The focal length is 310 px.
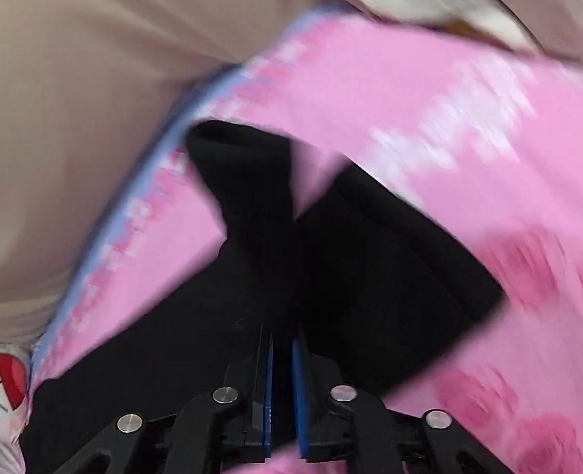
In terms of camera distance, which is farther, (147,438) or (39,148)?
(39,148)

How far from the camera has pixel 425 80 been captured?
0.574ft

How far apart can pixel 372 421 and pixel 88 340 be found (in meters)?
0.427

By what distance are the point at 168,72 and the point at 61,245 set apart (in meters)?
0.349

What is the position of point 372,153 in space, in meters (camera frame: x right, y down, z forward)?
(0.048, -0.049, 0.175)

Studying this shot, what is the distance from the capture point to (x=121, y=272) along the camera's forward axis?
0.361 m

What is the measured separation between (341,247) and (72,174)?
1.362ft

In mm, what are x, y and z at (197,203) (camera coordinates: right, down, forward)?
(-100, -37, 317)

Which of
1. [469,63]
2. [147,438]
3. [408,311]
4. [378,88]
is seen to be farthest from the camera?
[378,88]

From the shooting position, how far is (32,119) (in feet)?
0.938

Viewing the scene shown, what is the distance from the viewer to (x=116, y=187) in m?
0.438

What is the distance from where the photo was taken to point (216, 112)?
384 millimetres

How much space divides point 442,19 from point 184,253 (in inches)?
12.55

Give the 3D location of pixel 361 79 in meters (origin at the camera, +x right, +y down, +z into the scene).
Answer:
(0.057, -0.128, 0.225)

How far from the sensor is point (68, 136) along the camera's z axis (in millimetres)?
328

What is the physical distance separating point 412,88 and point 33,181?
1.568 feet

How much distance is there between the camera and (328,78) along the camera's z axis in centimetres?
26.0

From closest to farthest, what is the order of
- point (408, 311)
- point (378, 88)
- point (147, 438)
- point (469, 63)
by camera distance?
point (147, 438) → point (408, 311) → point (469, 63) → point (378, 88)

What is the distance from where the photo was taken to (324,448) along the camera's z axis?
6.2cm

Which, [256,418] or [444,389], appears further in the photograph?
[444,389]

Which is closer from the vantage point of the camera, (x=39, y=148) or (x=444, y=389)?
(x=444, y=389)

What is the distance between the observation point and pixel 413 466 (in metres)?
0.059

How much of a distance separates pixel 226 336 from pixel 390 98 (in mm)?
191
